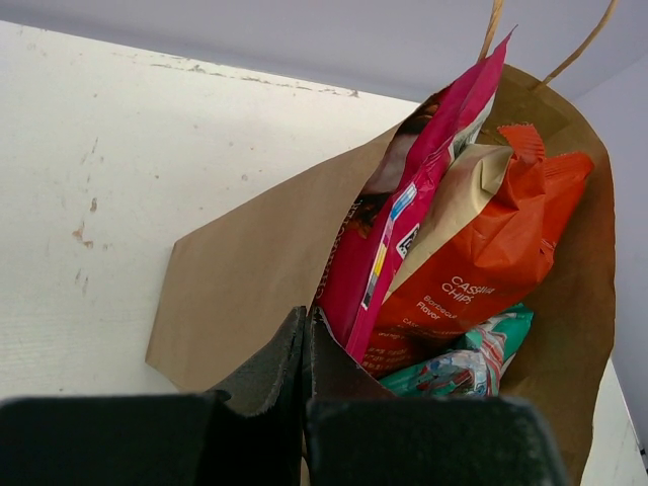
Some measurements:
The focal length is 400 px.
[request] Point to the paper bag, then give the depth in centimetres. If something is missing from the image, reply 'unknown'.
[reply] (263, 273), 19.6 centimeters
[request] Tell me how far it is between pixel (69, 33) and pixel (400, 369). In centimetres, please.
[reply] Best guess: 49.4 centimeters.
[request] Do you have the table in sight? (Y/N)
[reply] Y
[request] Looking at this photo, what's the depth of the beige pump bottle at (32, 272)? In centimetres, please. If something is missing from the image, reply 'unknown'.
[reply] unknown
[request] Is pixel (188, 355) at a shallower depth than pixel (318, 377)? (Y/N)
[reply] N
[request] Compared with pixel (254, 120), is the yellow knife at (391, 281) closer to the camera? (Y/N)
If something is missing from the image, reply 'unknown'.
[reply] unknown
